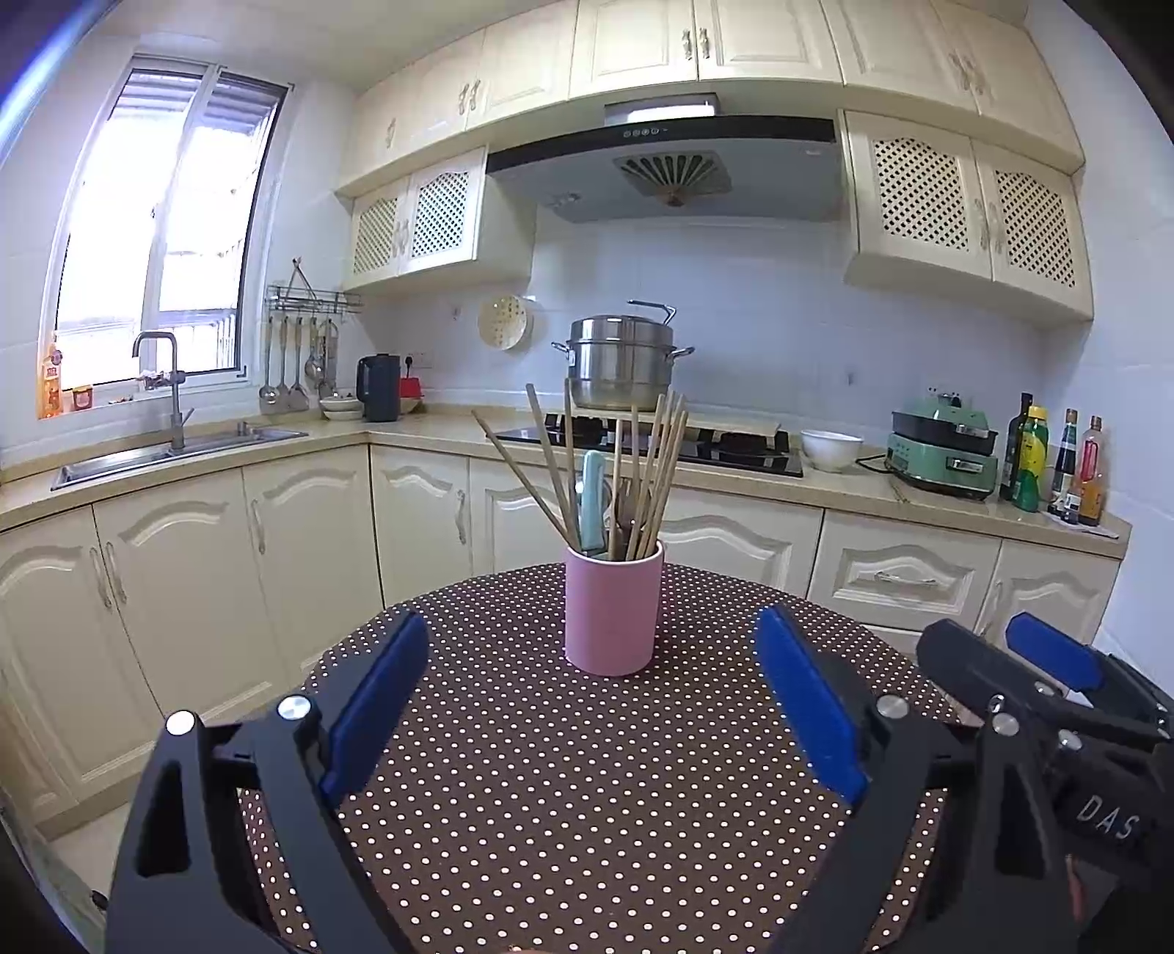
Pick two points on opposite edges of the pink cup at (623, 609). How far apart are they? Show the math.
Real size ≈ 7.8 cm
Opposite edges: (565, 609), (658, 609)
Apparent size = 658 − 565 = 93 px
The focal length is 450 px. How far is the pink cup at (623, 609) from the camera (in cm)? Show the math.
Depth = focal length × real size ÷ apparent size = 450 × 7.8 ÷ 93 = 37.7 cm
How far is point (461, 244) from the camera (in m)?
1.278
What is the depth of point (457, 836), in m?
0.195
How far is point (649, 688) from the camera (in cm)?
35.0
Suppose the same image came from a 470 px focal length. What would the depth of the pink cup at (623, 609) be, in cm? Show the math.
Depth = focal length × real size ÷ apparent size = 470 × 7.8 ÷ 93 = 39.4 cm
